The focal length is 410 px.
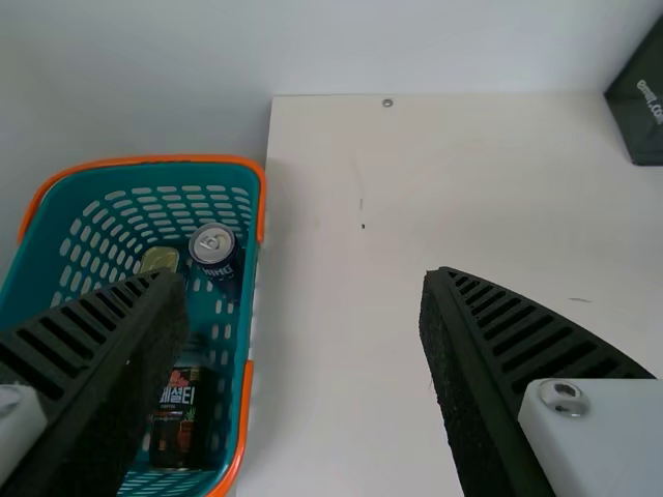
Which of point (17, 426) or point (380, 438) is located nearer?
point (17, 426)

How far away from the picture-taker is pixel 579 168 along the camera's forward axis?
0.52m

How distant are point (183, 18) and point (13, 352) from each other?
522 mm

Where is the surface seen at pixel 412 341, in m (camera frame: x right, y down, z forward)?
(0.087, 0.106, 0.434)

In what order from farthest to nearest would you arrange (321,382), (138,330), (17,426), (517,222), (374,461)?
1. (517,222)
2. (321,382)
3. (374,461)
4. (138,330)
5. (17,426)

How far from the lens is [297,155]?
0.55 metres

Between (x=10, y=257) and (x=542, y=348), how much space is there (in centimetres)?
66.5

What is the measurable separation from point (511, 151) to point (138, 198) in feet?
1.67

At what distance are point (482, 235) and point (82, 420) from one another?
18.74 inches

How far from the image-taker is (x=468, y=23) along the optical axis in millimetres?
497

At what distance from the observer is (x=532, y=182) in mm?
516

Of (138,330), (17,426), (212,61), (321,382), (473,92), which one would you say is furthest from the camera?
(473,92)

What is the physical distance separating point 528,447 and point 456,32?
0.55 metres

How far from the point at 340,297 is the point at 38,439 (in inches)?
15.76

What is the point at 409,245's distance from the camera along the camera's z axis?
1.586 feet

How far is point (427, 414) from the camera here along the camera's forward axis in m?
0.40

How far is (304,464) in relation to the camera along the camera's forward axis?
0.39 m

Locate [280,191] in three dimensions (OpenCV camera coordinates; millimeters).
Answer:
(-66, -66, 525)

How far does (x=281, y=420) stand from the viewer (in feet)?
1.32

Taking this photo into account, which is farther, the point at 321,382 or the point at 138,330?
the point at 321,382

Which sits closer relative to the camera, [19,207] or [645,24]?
[645,24]

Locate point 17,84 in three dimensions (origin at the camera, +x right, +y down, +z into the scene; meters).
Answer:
(-0.428, -0.215, 0.545)

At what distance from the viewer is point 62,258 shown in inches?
18.90
